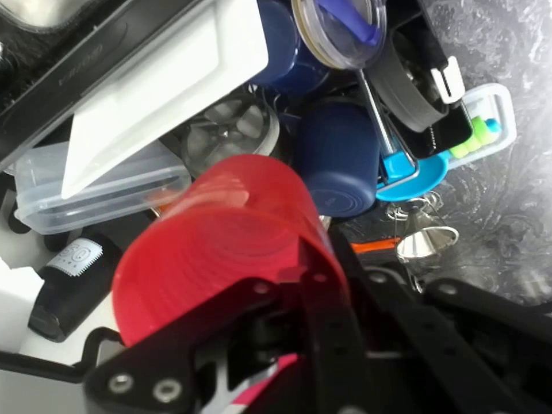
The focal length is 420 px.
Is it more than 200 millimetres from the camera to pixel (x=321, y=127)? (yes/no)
Yes
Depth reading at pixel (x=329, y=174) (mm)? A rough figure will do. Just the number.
415
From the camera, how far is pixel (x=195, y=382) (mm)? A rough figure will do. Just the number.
88
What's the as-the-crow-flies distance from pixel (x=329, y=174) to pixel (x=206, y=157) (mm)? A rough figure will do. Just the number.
122
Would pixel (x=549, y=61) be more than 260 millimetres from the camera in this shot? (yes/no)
Yes
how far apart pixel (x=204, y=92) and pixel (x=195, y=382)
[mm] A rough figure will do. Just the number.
209
